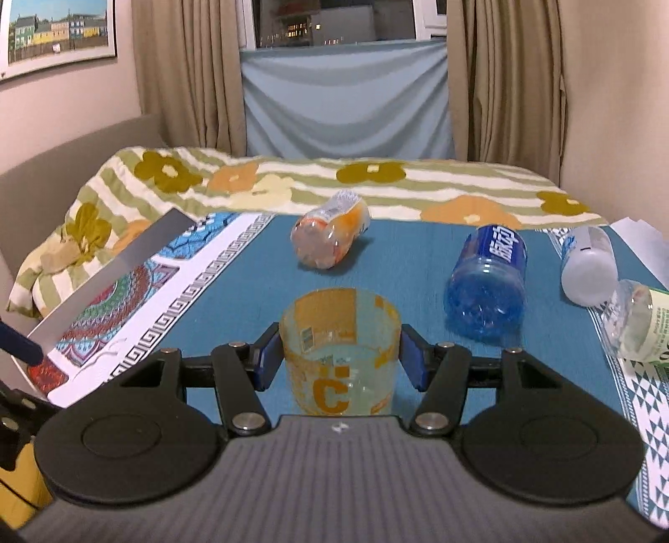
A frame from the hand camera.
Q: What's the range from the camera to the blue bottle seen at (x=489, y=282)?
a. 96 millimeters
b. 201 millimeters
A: b
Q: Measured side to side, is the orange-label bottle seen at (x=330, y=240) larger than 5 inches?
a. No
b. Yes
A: a
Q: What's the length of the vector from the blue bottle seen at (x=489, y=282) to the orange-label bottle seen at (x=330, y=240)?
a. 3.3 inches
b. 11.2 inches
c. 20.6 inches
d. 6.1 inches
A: d
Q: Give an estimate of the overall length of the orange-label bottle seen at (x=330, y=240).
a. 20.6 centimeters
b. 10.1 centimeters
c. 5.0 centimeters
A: b
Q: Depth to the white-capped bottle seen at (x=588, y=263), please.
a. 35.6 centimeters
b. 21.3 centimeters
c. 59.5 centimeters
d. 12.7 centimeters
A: b
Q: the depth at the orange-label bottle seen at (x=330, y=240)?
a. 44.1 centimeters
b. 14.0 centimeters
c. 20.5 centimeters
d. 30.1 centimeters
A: d
